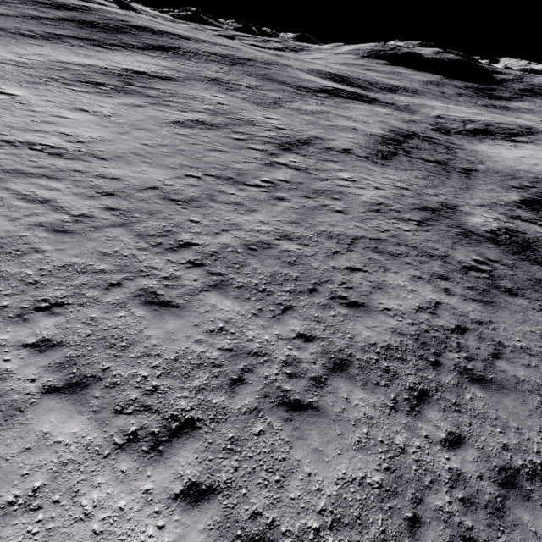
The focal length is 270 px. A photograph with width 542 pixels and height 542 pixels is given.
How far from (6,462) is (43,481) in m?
0.64

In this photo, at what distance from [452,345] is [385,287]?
8.92ft

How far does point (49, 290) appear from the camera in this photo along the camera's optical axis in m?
6.54

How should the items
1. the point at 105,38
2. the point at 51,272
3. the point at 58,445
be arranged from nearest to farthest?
the point at 58,445, the point at 51,272, the point at 105,38

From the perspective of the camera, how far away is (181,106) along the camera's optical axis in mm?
24078

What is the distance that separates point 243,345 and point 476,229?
16.1 metres

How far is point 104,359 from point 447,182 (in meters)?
25.4

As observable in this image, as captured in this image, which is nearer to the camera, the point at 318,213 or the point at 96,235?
the point at 96,235

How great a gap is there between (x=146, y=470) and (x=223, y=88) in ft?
127

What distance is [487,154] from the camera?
30594 millimetres

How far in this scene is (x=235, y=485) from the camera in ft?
15.4

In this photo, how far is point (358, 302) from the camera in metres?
9.08

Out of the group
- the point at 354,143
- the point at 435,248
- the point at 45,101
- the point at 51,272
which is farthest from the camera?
the point at 354,143

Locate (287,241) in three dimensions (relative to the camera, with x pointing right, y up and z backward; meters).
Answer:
(0.66, 1.17, -10.88)

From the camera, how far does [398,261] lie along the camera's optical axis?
11594mm

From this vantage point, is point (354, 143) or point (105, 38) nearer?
point (354, 143)

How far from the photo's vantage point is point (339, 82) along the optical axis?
64562 millimetres

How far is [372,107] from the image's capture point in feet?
136

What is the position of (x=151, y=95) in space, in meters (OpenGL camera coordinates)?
(-11.07, 16.23, -25.03)

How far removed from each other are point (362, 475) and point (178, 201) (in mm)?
10831

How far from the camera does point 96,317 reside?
632 cm

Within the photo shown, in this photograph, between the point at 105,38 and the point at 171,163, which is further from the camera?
the point at 105,38

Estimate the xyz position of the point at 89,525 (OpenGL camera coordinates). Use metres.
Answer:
(-2.58, -3.62, -3.85)
